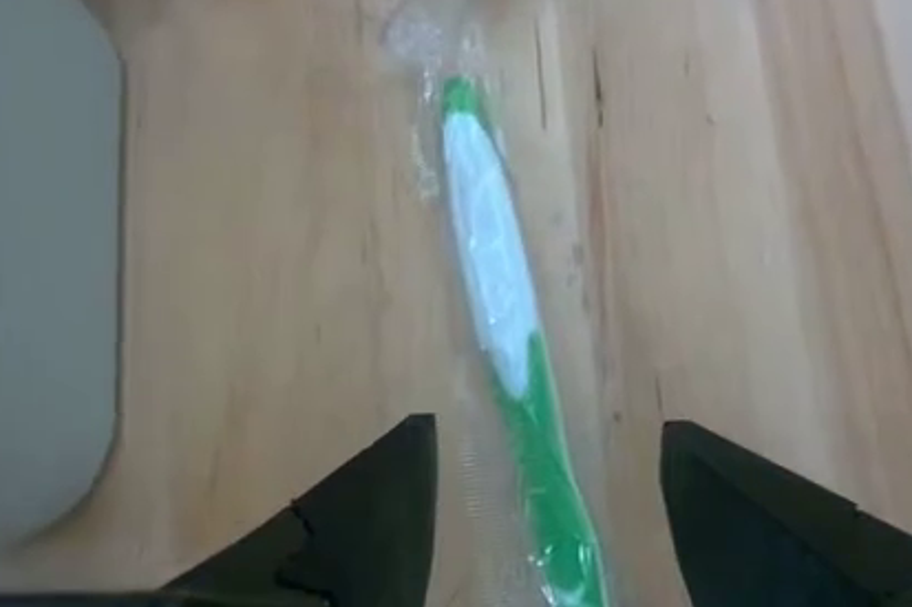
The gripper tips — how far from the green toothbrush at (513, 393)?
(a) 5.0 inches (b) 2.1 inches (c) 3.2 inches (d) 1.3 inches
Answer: (d)
